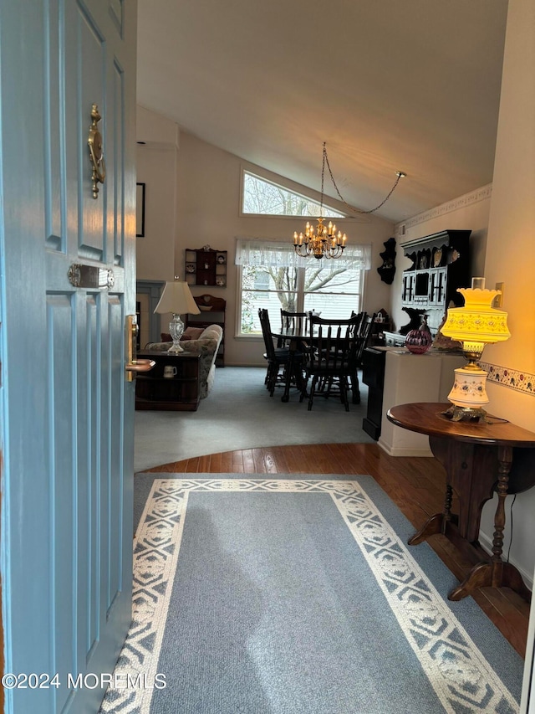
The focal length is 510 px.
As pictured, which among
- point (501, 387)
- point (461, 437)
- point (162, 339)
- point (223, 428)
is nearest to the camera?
point (461, 437)

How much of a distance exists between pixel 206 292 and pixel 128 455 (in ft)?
23.9

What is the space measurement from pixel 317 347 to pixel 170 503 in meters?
3.23

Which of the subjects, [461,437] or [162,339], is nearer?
[461,437]

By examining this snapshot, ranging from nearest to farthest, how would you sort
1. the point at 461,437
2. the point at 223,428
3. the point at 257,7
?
the point at 461,437, the point at 257,7, the point at 223,428

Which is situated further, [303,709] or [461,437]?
[461,437]

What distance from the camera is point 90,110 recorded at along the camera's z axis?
1.14m

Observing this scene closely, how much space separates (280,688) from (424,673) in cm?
47

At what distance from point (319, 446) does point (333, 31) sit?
3.10m

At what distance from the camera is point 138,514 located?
107 inches

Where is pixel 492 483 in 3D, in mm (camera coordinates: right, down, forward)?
(940, 527, 2117)

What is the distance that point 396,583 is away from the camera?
2.13 metres

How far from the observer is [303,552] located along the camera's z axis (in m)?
2.37

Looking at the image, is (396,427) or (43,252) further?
(396,427)

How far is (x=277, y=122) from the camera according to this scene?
237 inches

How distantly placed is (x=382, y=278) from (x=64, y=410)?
319 inches

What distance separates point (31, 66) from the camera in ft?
2.64

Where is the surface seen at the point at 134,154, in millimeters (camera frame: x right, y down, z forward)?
(-413, -626, 1570)

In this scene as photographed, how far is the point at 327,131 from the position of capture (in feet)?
18.4

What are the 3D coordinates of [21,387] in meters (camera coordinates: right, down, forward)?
(-0.39, 0.05, 0.81)

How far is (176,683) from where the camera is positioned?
4.99 feet

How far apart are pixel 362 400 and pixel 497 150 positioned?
159 inches

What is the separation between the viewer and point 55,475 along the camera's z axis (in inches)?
38.2
